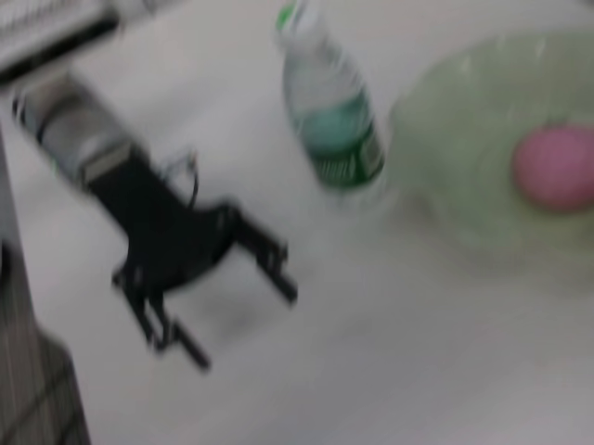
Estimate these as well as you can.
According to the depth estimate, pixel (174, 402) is 409 mm from the camera.
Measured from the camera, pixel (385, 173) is 457 mm away.
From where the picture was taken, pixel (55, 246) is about 538 mm away.
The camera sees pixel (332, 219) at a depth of 467 mm.
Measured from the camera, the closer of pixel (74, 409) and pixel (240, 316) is pixel (240, 316).
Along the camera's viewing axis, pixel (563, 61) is 446 mm out.
